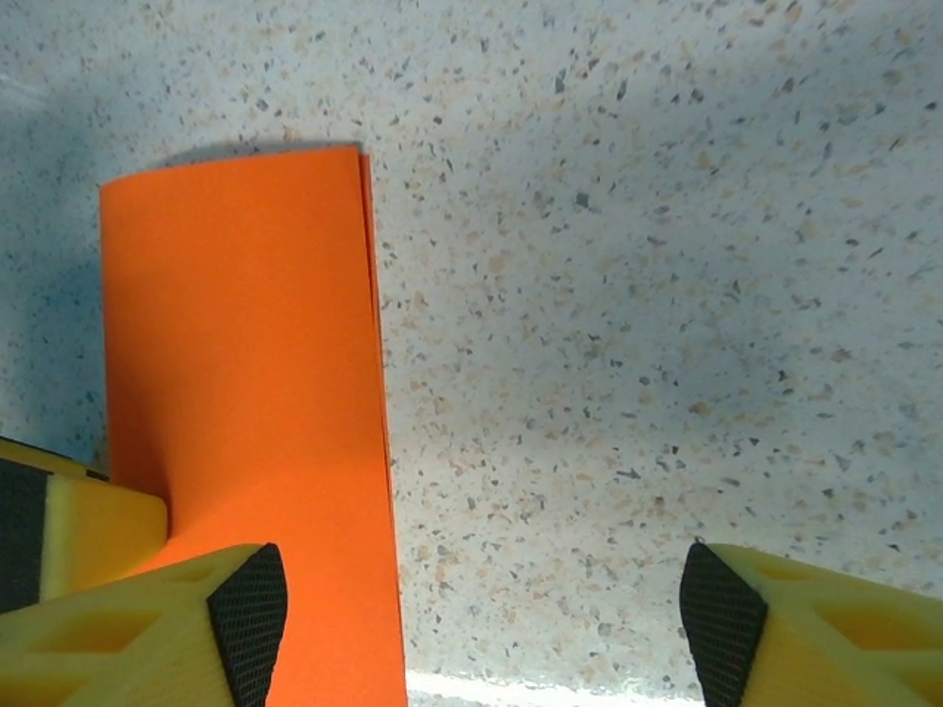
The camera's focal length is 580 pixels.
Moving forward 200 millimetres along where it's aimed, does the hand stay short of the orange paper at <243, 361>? No
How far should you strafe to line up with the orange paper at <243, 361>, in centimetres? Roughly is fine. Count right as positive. -7
